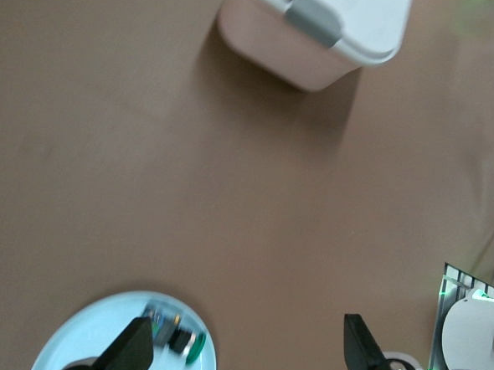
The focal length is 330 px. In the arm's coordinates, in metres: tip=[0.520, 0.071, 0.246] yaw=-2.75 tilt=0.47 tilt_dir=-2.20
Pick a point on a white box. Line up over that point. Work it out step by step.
White box: at (310, 39)
Where the gripper would land: (180, 279)
Error right in the image ≈ 0.121 m
Error up in the image ≈ 0.269 m
Image right, in the arm's axes = (cos(yaw), sin(yaw)) = (cos(-2.75), sin(-2.75)) = (-0.924, -0.382)
Image up, in the arm's axes = (-sin(yaw), cos(yaw)) = (0.382, -0.924)
Move = error right × image right + error up × image up = 0.121 × (-0.924, -0.382) + 0.269 × (0.382, -0.924) = (-0.009, -0.295) m
New position = tip + move = (0.520, 0.071) + (-0.009, -0.295) = (0.511, -0.224) m
Length of the move = √((-0.009)² + (-0.295)²) = 0.295 m
Lined up to begin with (within 0.02 m)? 0.295 ≥ 0.02, so no
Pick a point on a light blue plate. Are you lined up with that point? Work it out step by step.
Light blue plate: at (84, 336)
Where the gripper would land: (180, 279)
Error right in the image ≈ -0.101 m
Error up in the image ≈ -0.055 m
Image right, in the arm's axes = (cos(yaw), sin(yaw)) = (cos(-2.75), sin(-2.75)) = (-0.924, -0.382)
Image up, in the arm's axes = (-sin(yaw), cos(yaw)) = (0.382, -0.924)
Move = error right × image right + error up × image up = -0.101 × (-0.924, -0.382) + (-0.055) × (0.382, -0.924) = (0.072, 0.089) m
New position = tip + move = (0.520, 0.071) + (0.072, 0.089) = (0.592, 0.160) m
Length of the move = √(0.072² + 0.089²) = 0.114 m
Lined up (within 0.02 m)? 0.114 ≥ 0.02, so no
